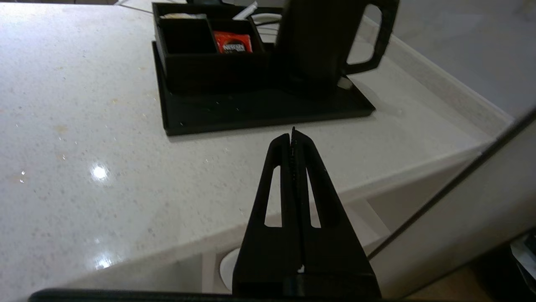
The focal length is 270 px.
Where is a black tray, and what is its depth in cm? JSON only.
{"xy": [259, 111], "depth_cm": 42.1}
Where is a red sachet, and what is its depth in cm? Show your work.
Location: (232, 42)
Endpoints: (215, 42), (251, 42)
Apparent size = 251 − 215 = 36 px
Actual size ≈ 6.2 cm
Depth = focal length × actual size / apparent size = 270 × 6.2 / 36 = 46.5 cm
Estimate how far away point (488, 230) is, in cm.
52.5
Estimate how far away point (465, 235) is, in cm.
56.8
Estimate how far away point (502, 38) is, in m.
0.471
